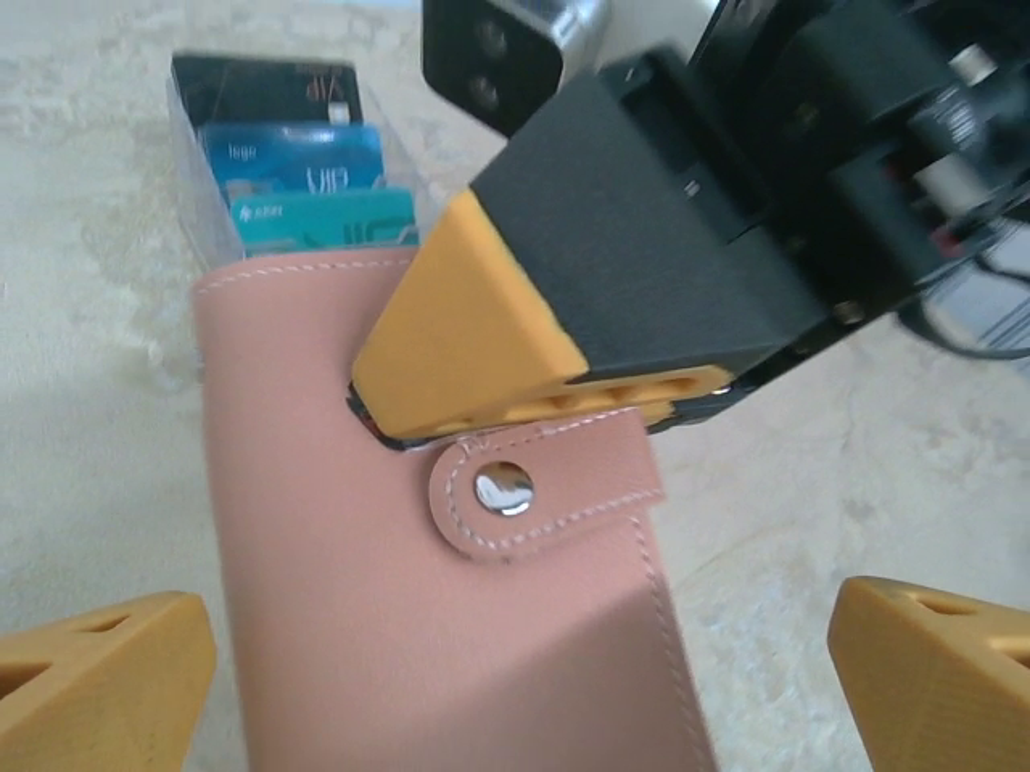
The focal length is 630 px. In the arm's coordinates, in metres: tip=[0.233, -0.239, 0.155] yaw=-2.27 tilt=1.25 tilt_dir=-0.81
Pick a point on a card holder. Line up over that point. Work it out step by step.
Card holder: pixel (354, 579)
Where the gripper would land: (500, 626)
Error right in the picture ≈ -0.024 m
Error up in the picture ≈ 0.005 m
Picture right, in the arm's axes = (cos(yaw), sin(yaw)) = (cos(-2.27), sin(-2.27)) = (-0.644, -0.765)
Picture up, in the arm's axes = (-sin(yaw), cos(yaw)) = (0.765, -0.644)
Move = error right * picture right + error up * picture up = -0.024 * (-0.644, -0.765) + 0.005 * (0.765, -0.644) = (0.019, 0.015) m
Goal = tip + move = (0.233, -0.239) + (0.019, 0.015) = (0.252, -0.224) m
Distance to move = sqrt(0.019^2 + 0.015^2) = 0.024 m
Lined up before moving (within 0.02 m)? 0.024 >= 0.02, so no
